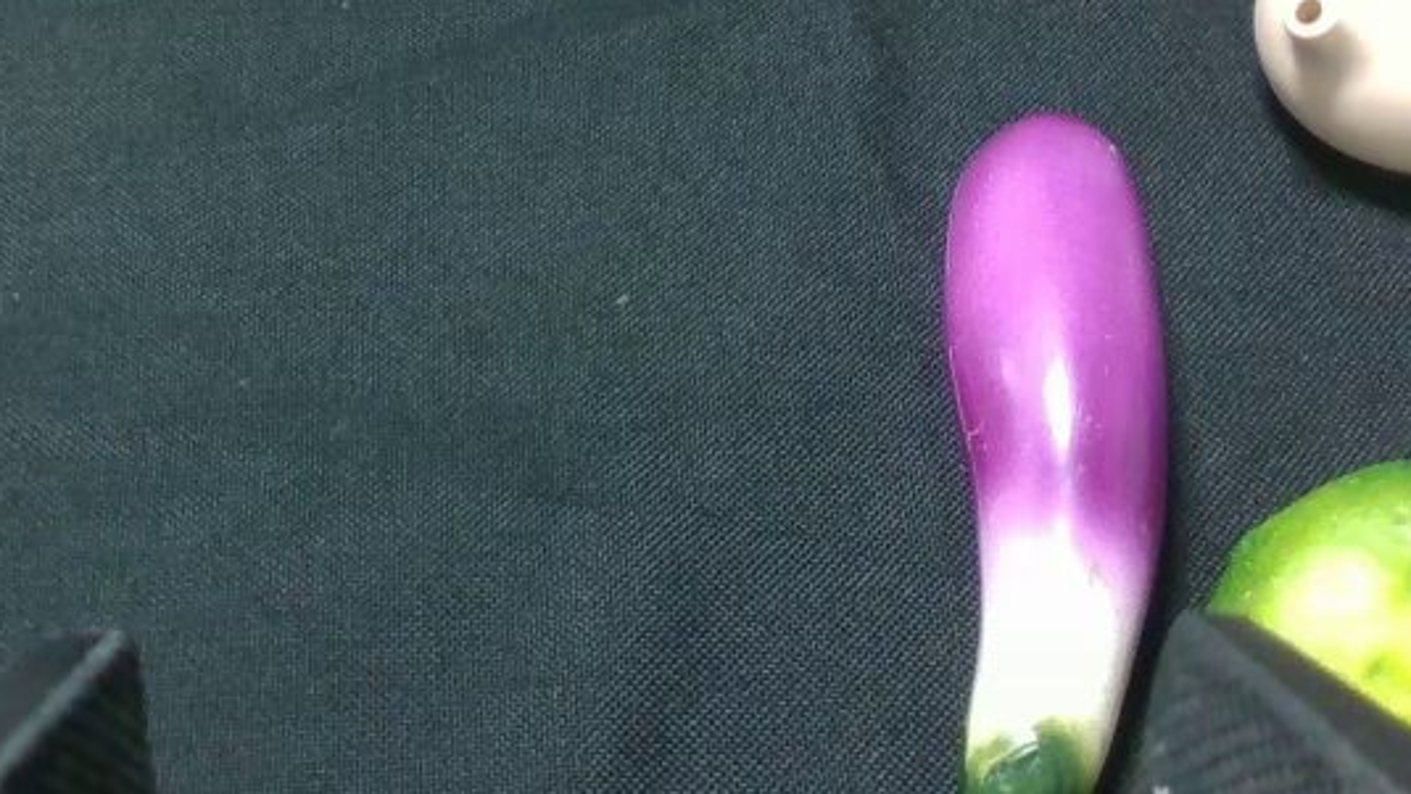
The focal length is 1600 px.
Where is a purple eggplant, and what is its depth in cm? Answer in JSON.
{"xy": [1056, 328], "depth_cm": 36.8}
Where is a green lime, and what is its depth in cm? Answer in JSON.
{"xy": [1325, 573], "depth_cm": 32.5}
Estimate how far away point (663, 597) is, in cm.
37.7
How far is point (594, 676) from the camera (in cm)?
36.8
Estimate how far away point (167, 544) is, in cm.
38.8
